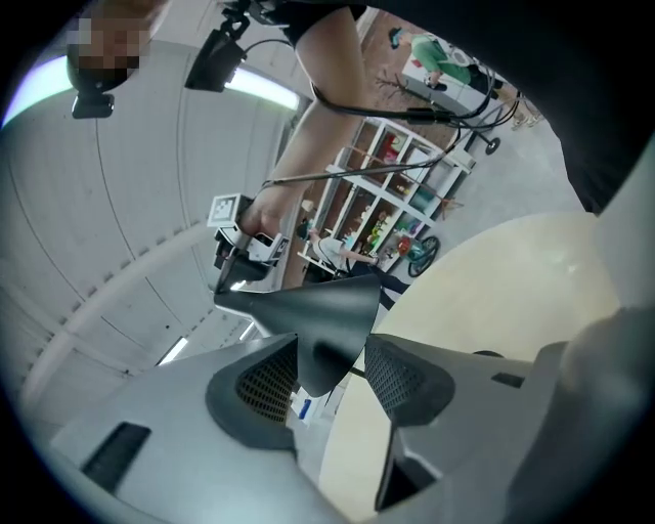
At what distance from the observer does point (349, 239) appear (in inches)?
119.74

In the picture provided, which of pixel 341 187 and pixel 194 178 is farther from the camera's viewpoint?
pixel 341 187

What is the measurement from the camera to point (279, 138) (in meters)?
1.865

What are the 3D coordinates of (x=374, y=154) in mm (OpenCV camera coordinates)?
(753, -1766, 2233)

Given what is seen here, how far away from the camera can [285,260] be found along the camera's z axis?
4.683m

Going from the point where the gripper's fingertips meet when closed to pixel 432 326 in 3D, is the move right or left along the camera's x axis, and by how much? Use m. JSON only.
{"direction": "right", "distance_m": 0.295}

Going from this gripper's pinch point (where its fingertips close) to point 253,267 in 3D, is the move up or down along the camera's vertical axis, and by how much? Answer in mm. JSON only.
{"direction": "up", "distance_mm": 38}

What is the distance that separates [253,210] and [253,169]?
2.448 meters

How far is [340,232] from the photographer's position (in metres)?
3.441

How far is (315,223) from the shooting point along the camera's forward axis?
9.803 ft

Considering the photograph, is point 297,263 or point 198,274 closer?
point 198,274

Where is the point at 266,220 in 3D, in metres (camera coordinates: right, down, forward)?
(-0.112, -0.071, 0.262)

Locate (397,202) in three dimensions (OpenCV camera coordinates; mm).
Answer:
(1089, -916, 2253)

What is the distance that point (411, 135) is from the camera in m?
1.638

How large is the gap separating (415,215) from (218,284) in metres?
2.682

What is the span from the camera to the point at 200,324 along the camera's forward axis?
2.463m

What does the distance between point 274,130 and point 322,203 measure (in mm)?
1457

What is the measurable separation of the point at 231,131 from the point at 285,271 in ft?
13.626

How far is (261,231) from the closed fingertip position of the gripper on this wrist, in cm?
23.1

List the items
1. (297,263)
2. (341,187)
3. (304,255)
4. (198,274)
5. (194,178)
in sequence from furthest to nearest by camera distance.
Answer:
(297,263), (304,255), (341,187), (198,274), (194,178)

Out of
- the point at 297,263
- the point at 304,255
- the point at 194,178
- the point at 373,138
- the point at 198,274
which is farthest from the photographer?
the point at 297,263

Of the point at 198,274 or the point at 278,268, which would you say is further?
the point at 278,268

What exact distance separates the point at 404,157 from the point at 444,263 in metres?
2.383

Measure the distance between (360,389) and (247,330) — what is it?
187.68 inches

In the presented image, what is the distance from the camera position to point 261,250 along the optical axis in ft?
0.840

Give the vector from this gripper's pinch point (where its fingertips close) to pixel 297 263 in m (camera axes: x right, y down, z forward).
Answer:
(-0.962, 0.060, 4.514)

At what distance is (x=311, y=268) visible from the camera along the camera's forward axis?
400.6cm
